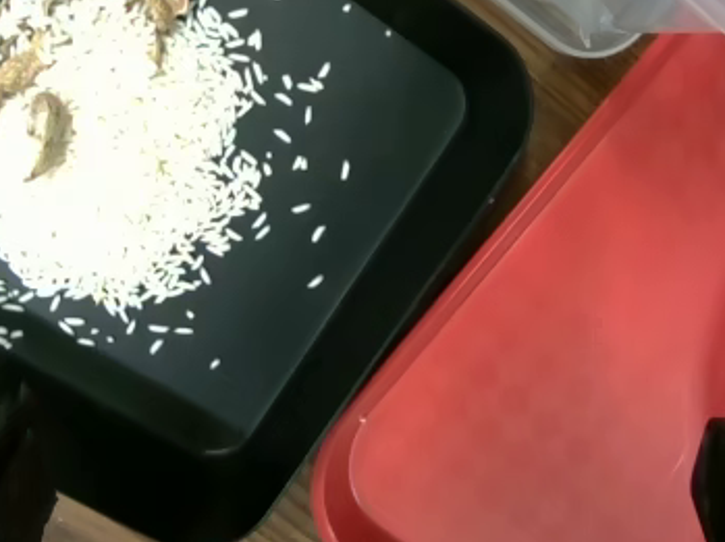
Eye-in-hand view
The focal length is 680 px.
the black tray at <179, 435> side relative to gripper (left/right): Left
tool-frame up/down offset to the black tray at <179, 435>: Down: 10.7 centimeters
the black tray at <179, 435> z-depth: 24.5 centimeters
